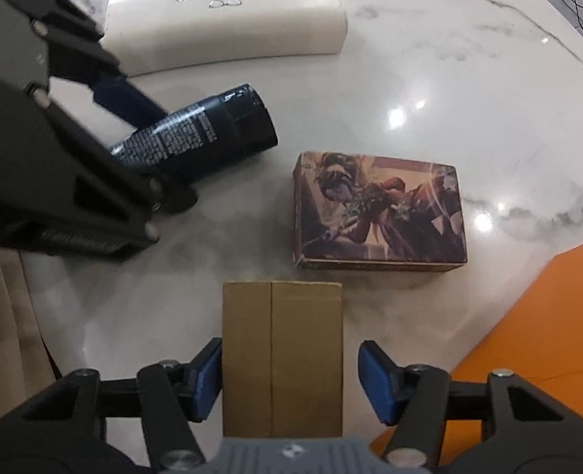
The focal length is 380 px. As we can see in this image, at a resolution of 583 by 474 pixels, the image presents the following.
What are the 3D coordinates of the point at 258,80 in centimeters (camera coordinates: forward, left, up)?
(22.7, 2.0, 9.8)

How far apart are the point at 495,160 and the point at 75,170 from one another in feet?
0.79

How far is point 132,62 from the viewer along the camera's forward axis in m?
0.21

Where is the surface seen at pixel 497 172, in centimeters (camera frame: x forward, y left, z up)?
(22.8, -13.7, 4.4)

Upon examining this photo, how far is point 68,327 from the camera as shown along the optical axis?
0.576ft

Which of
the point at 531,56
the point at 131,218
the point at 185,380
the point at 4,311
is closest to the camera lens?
the point at 185,380

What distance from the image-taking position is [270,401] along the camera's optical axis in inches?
4.36

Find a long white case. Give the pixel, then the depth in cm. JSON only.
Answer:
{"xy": [229, 27], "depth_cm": 20.9}

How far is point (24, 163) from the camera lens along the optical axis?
7.5 cm

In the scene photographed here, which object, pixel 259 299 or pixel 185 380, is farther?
pixel 259 299

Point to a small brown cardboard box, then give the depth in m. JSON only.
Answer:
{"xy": [283, 353], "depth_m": 0.115}

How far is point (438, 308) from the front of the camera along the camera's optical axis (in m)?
0.20

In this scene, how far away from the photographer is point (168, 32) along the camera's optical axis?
202 mm

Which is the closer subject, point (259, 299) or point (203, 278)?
point (259, 299)

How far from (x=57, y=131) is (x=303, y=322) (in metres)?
0.10

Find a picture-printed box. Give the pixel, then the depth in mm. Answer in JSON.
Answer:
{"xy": [378, 215], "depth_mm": 183}

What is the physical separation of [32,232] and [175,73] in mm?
176

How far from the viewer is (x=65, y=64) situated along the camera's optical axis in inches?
5.12

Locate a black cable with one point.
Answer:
(577, 3)

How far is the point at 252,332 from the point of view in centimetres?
11.6

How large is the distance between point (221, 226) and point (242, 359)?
0.10 m

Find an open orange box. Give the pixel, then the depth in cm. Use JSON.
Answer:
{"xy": [574, 323], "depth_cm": 12.6}
